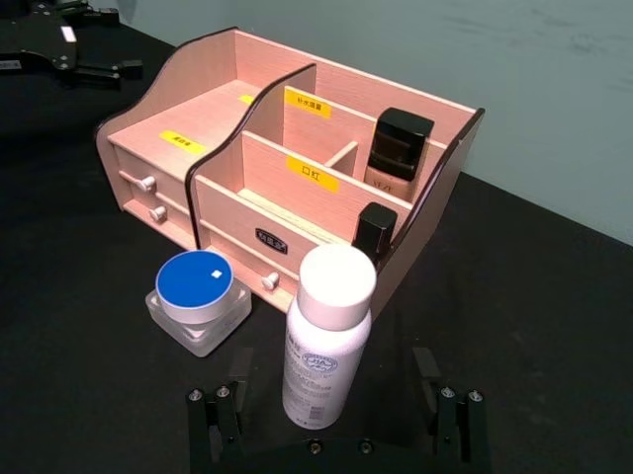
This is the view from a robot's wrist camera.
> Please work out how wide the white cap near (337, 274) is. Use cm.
For the white cap near (337, 274), the width is 3.2 cm.
